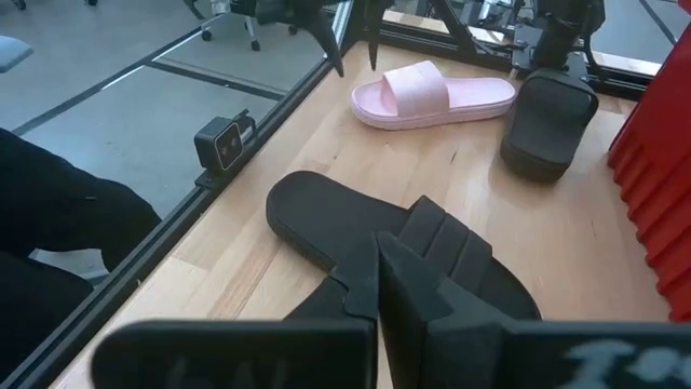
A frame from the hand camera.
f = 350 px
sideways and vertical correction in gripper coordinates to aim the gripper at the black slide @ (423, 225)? right 5.1 cm and down 6.5 cm
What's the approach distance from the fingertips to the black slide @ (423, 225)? 15.5 cm
